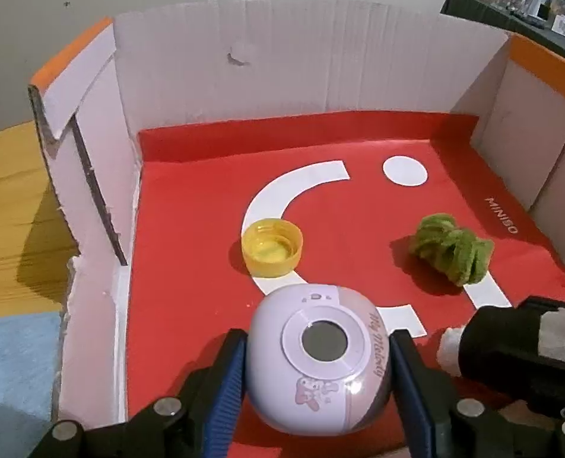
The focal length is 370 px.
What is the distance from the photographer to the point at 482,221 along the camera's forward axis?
0.689 feet

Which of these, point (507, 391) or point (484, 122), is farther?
point (484, 122)

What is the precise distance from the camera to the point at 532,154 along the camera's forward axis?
213 millimetres

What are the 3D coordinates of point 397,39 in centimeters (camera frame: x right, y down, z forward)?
(7.3, -12.8, 21.0)

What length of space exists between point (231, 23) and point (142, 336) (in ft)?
0.575

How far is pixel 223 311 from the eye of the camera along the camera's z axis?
0.542 feet

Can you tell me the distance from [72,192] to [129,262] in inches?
2.55

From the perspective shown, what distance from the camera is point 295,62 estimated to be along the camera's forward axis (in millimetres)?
213

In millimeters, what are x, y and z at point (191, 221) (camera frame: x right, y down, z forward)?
(-53, -4, 205)

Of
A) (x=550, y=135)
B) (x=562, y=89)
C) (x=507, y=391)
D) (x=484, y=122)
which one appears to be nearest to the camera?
(x=507, y=391)

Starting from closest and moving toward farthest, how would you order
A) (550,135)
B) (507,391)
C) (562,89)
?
(507,391), (562,89), (550,135)

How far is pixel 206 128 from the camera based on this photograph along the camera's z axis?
230 millimetres

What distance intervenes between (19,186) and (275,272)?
228 mm

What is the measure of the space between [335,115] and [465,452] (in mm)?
222

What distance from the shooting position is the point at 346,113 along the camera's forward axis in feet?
0.796

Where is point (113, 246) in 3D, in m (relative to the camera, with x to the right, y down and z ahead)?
(-0.089, 0.008, 0.176)

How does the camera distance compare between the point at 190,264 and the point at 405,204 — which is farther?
the point at 405,204

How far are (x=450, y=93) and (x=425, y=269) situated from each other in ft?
0.482

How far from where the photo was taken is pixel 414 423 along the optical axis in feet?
0.252

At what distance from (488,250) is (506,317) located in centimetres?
6.4

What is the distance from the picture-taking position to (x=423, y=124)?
10.11 inches

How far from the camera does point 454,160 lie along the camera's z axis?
0.831ft
